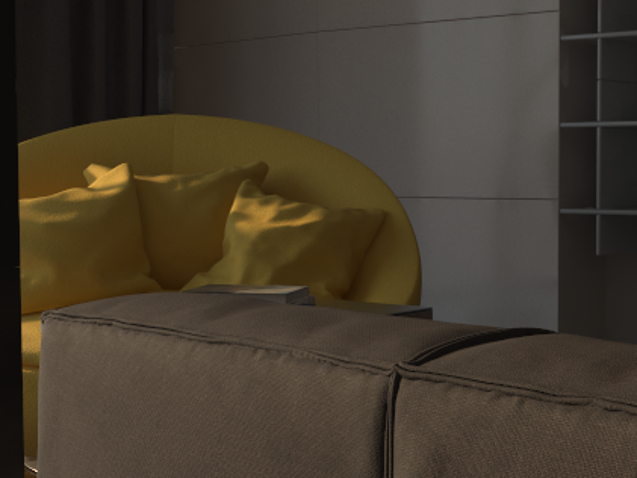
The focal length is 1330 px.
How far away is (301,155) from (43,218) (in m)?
0.89

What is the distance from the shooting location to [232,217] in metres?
3.91

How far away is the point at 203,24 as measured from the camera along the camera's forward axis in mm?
6245

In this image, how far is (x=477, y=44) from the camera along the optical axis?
5143 millimetres

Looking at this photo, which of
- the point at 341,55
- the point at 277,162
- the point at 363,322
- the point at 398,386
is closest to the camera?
the point at 398,386

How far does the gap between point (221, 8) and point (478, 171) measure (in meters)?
1.65

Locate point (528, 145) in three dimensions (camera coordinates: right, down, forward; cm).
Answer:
(79, -35, 502)

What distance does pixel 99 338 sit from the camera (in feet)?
5.42

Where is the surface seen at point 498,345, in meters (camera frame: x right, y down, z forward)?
(0.17, 0.10, 1.27)

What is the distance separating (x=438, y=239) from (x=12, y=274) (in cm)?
338

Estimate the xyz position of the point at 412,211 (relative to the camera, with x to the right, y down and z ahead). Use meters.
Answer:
(0.38, -0.11, 5.38)

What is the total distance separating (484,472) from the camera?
3.78 ft

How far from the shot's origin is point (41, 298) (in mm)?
3693

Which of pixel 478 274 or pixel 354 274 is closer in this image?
pixel 354 274

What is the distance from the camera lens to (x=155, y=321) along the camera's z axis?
1609mm

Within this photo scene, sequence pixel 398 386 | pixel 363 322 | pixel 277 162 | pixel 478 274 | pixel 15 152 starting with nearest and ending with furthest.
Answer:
1. pixel 398 386
2. pixel 363 322
3. pixel 15 152
4. pixel 277 162
5. pixel 478 274

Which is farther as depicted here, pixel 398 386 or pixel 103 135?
pixel 103 135

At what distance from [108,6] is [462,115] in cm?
188

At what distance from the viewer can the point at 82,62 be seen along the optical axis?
19.7 ft

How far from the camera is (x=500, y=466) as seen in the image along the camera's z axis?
3.74 ft

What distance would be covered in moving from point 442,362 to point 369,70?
4.30m

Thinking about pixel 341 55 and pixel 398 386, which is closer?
pixel 398 386

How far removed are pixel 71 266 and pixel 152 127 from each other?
80 centimetres
